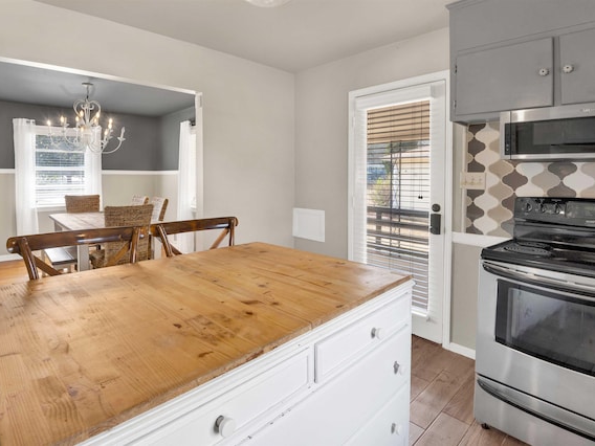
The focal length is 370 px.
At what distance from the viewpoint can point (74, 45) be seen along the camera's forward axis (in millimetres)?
2480

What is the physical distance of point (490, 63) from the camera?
2.15 metres

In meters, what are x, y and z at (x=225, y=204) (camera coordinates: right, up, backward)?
(-0.67, 0.17, -3.42)

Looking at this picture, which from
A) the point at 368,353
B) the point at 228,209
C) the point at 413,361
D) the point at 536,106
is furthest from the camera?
the point at 228,209

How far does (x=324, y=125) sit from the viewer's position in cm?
367

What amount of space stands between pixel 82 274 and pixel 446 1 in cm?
252

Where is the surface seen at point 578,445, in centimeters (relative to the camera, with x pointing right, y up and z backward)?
(126, -100, -167)

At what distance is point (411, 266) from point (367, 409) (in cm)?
194

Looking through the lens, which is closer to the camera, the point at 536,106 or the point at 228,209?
the point at 536,106

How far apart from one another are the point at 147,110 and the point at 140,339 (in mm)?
6607

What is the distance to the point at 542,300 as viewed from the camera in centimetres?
177

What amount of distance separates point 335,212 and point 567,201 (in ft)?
6.16

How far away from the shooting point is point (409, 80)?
2.94m

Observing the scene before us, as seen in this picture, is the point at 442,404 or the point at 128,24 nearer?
the point at 442,404

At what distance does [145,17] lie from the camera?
2.55 metres

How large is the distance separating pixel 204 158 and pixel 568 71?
2.57 m

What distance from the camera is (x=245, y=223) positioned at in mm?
3580

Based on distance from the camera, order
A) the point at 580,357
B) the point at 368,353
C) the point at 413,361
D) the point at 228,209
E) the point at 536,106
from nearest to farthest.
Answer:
the point at 368,353, the point at 580,357, the point at 536,106, the point at 413,361, the point at 228,209

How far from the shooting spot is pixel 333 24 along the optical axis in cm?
268

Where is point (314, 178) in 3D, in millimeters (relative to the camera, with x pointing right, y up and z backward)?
(177, 458, -3800)

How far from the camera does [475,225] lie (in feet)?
8.77

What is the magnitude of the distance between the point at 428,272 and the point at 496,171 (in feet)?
2.97

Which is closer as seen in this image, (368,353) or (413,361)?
(368,353)
